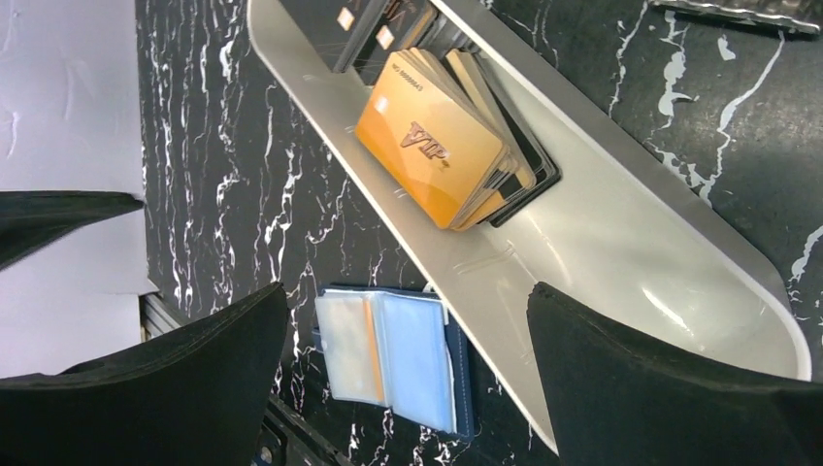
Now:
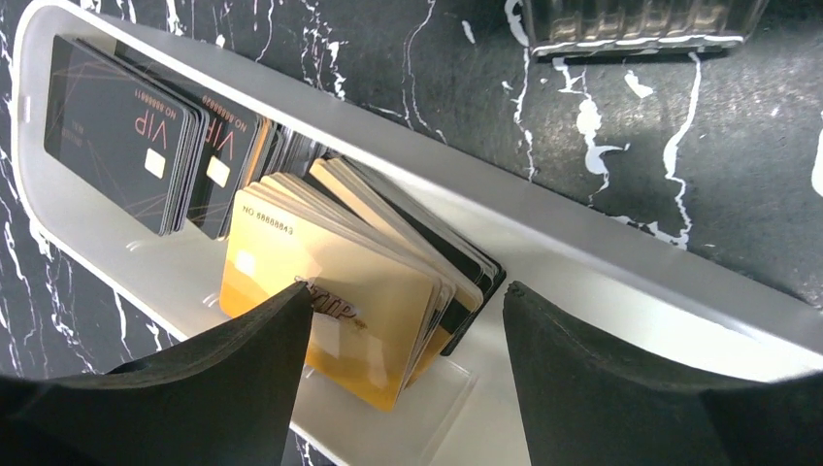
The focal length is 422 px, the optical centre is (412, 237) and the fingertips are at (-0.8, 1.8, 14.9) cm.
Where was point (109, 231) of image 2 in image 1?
[296, 61]
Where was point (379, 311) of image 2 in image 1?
[461, 158]
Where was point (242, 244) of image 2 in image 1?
[383, 91]
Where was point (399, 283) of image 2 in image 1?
[479, 141]
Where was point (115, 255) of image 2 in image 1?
[295, 79]
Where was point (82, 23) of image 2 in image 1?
out of view
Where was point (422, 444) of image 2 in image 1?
[458, 262]
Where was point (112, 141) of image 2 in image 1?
out of view
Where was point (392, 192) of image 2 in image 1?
[498, 89]
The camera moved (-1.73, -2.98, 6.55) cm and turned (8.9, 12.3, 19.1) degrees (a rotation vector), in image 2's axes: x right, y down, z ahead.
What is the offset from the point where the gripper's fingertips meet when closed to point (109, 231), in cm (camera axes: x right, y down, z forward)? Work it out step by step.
Match in image 1: (296, 61)
Lens distortion: small
With the camera's turn undone = (296, 61) rotated by (-8.9, -12.3, -19.1) degrees = (155, 184)
Parallax in y = 184 - 231 = -47 px
Pixels from centre = 184 - 237 = -53 px
Depth = (focal length × move down - pixels from centre × move ahead) / parallax = (422 × (-2.98) - (-53) × 6.55) / (-47) = (-1257.56 - (-347.15)) / (-47) = -910.41 / (-47) = 19.4 cm
Right of the camera ≈ -14.1 cm
Down from the camera ≈ -0.3 cm
From the fingertips = (right, down, depth) - fingertips = (-14.1, -0.3, 19.4) - (-0.8, 1.8, 14.9) = (-13.3, -2.1, 4.5) cm
Would the fingertips close on that exact spot? no
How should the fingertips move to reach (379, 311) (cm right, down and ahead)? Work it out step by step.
Match in image 1: (461, 158)
Lens distortion: small
With the camera's turn undone = (461, 158) rotated by (-8.9, -12.3, -19.1) degrees = (354, 227)
Parallax in y = 227 - 311 = -84 px
Pixels from centre = 227 - 237 = -10 px
Depth = (focal length × move down - pixels from centre × move ahead) / parallax = (422 × (-2.98) - (-10) × 6.55) / (-84) = (-1257.56 - (-65.5)) / (-84) = -1192.06 / (-84) = 14.2 cm
Right of the camera = (x - centre x) × depth / focal length = (379 - 412) × 14.2 / 422 = -1.1 cm
Down from the camera = (y - centre y) × depth / focal length = (311 - 237) × 14.2 / 422 = 2.5 cm
From the fingertips = (right, down, depth) - fingertips = (-1.1, 2.5, 14.2) - (-0.8, 1.8, 14.9) = (-0.3, 0.7, -0.7) cm
Would the fingertips close on that exact spot? yes
